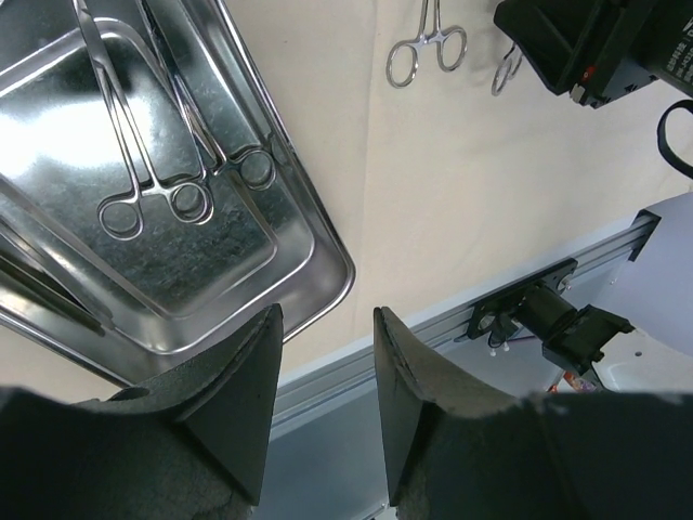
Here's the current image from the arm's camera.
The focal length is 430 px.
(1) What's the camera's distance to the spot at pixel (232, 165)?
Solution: The spot at pixel (232, 165) sits about 0.249 meters away.
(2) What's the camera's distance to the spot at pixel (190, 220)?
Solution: The spot at pixel (190, 220) sits about 0.253 meters away.
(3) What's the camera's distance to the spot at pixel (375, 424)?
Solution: The spot at pixel (375, 424) sits about 0.577 meters away.
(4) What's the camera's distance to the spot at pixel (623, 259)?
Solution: The spot at pixel (623, 259) sits about 0.731 meters away.
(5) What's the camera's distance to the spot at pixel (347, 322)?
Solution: The spot at pixel (347, 322) sits about 0.404 meters away.
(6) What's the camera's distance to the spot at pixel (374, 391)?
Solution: The spot at pixel (374, 391) sits about 0.519 meters away.
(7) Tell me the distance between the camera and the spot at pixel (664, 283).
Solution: I'd say 0.717 meters.
